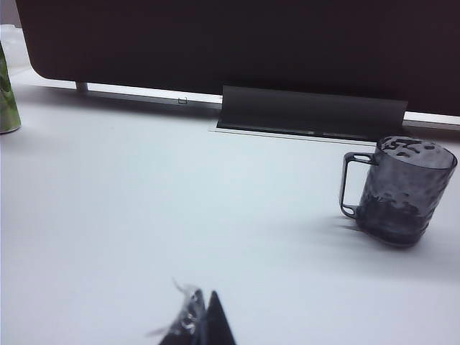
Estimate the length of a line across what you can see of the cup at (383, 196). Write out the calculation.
Actual size ~ 12.1 cm
Edge pixels: (366, 233), (412, 138)
Size in the image = sqrt((412 - 366)**2 + (233 - 138)**2) = 106 px
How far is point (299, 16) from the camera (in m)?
0.60
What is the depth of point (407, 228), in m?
0.35
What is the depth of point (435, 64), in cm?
62.4
